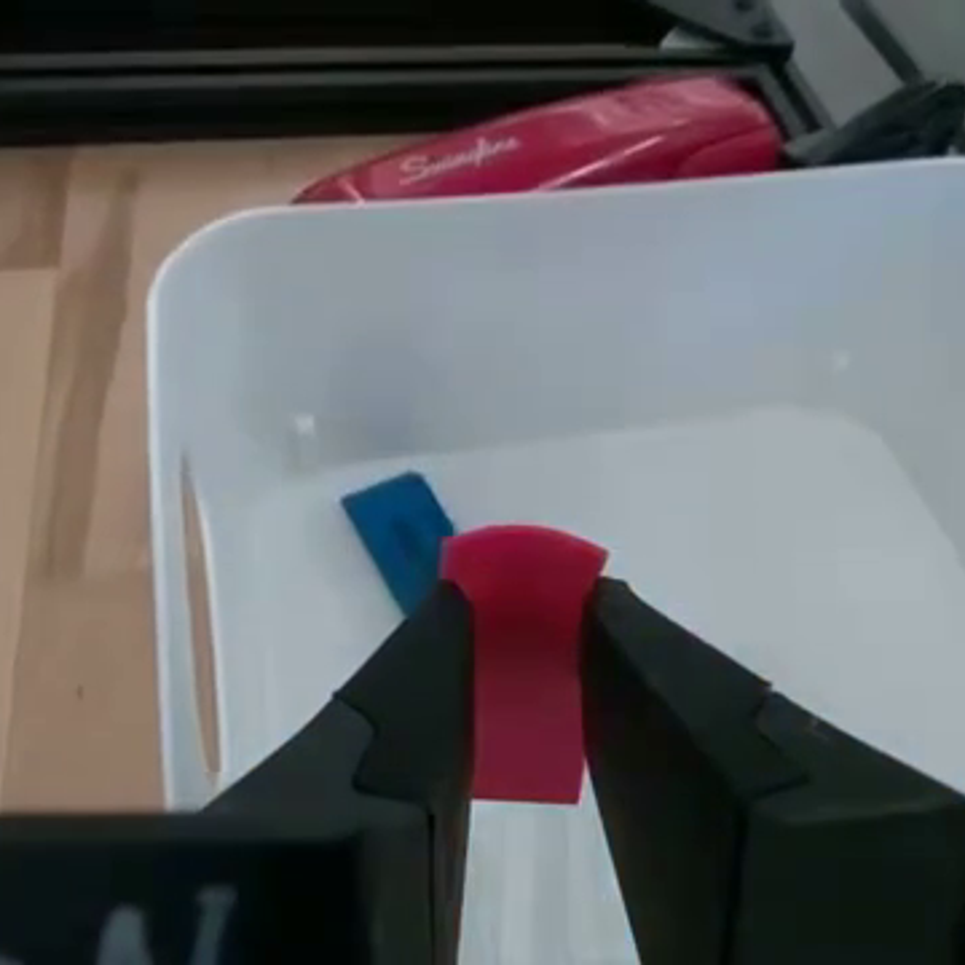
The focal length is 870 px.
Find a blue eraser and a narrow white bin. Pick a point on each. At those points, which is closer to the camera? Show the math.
Blue eraser: at (395, 540), depth ≈ 21.1 cm
Narrow white bin: at (242, 323), depth ≈ 17.7 cm
Depths: 17.7 < 21.1
Answer: narrow white bin
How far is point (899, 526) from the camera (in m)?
0.229
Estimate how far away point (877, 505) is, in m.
0.232
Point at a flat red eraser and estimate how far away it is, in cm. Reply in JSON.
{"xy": [526, 666], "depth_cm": 10.7}
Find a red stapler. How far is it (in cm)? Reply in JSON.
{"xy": [561, 140], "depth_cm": 22.8}
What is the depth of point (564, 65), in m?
0.316
